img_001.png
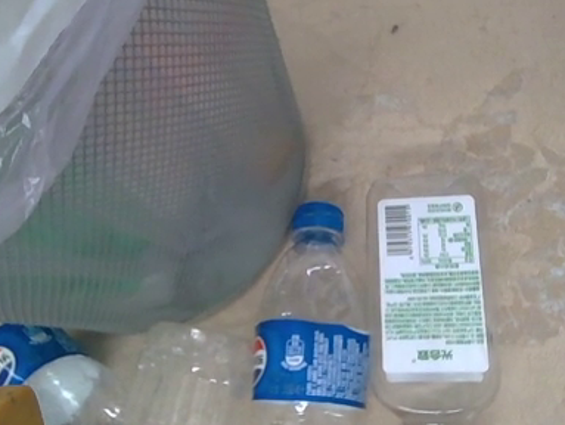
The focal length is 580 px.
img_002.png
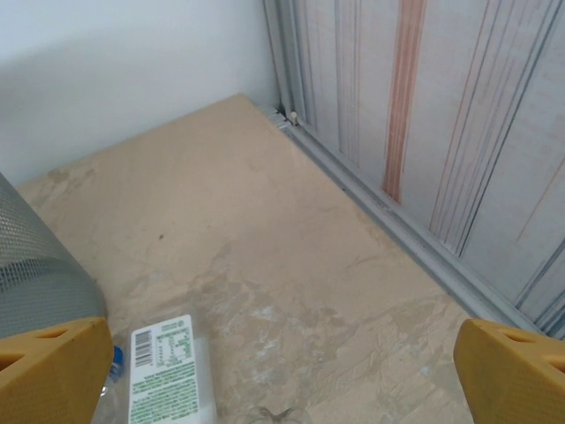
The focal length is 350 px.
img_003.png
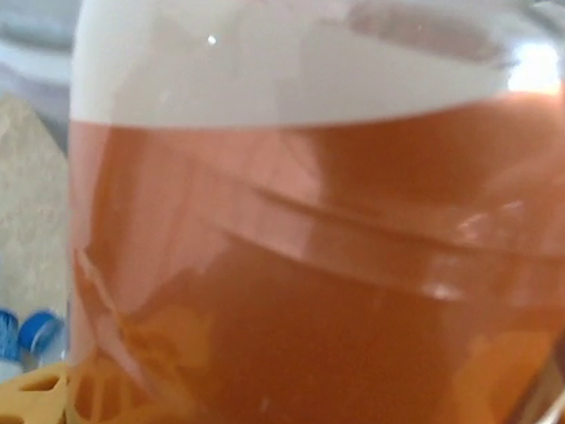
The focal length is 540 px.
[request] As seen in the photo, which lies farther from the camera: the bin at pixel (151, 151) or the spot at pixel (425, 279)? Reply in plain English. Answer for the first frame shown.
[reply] The spot at pixel (425, 279) sits farther back.
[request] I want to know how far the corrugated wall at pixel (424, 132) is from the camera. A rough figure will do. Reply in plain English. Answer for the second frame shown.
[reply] I'd say 0.36 metres.
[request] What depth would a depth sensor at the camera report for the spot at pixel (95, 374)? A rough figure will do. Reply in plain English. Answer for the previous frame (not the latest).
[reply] Looks like 0.09 metres.
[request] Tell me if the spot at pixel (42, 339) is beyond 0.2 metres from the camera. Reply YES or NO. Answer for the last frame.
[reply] YES
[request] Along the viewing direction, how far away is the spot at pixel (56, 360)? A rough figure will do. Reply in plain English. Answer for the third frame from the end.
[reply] 0.33 metres, roughly.
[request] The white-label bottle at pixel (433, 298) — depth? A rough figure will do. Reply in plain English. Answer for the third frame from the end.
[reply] 0.30 metres or so.
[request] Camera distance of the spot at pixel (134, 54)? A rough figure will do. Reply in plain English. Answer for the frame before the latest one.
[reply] 0.52 metres from the camera.
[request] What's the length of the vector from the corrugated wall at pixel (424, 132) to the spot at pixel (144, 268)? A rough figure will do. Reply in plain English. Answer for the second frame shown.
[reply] Just about 0.34 metres.
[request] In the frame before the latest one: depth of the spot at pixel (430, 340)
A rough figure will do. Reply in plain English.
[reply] 0.29 metres, roughly.
